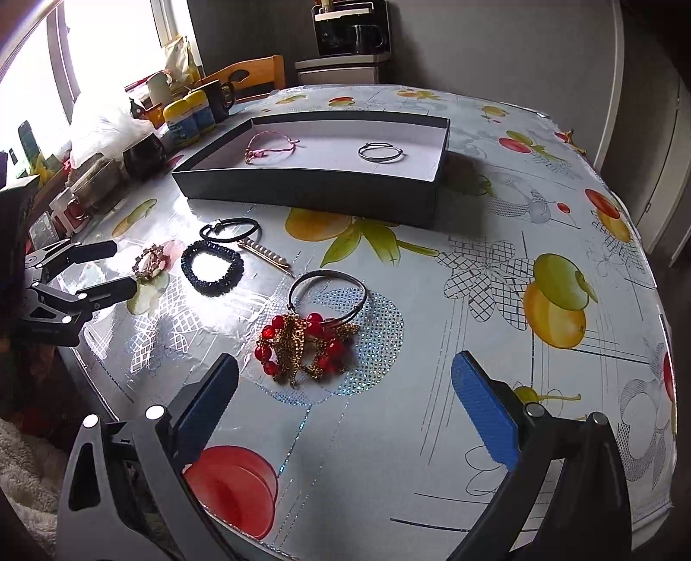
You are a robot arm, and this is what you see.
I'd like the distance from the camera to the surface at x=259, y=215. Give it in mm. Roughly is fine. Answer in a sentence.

Measured from the camera, the surface at x=259, y=215 is 231 millimetres away.

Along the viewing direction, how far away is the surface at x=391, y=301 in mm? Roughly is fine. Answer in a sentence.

The distance between the lens and the surface at x=391, y=301 is 158 millimetres.

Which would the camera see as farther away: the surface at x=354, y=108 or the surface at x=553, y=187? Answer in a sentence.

Of the surface at x=354, y=108 and the surface at x=553, y=187, the more distant from the viewpoint is the surface at x=354, y=108.

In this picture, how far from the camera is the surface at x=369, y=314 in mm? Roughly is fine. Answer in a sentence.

Looking through the camera, the surface at x=369, y=314 is about 154 millimetres away.

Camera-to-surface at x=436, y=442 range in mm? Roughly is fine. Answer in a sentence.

Seen from the camera, the surface at x=436, y=442 lies at a depth of 104 millimetres.

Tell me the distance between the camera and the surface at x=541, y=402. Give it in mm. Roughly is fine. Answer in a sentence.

Seen from the camera, the surface at x=541, y=402 lies at a depth of 103 millimetres.

